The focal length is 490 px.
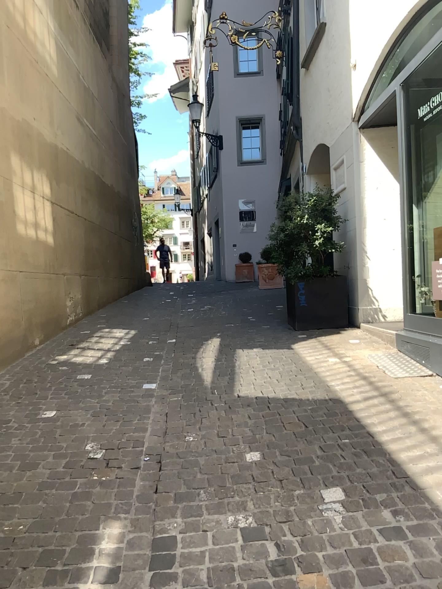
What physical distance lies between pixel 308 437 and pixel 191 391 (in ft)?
3.95

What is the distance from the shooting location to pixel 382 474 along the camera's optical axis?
7.74 feet

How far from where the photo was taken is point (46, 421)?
10.5 ft

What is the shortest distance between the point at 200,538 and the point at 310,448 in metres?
0.90

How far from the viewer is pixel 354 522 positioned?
6.63ft

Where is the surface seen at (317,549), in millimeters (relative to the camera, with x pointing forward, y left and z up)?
(1875, -365, -979)

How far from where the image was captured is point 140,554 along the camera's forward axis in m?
1.91

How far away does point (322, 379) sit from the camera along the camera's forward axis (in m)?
3.80

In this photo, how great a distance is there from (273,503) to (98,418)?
1479 millimetres

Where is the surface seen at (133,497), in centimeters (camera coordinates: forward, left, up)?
(232, 42, -96)

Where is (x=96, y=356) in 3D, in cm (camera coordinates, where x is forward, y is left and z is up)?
(487, 124, -63)

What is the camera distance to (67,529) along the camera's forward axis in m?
2.08

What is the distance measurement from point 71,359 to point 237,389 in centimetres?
190

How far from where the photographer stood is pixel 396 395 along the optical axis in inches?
133

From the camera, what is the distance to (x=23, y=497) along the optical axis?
91.1 inches

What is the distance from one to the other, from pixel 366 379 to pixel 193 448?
62.2 inches

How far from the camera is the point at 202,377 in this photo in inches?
161
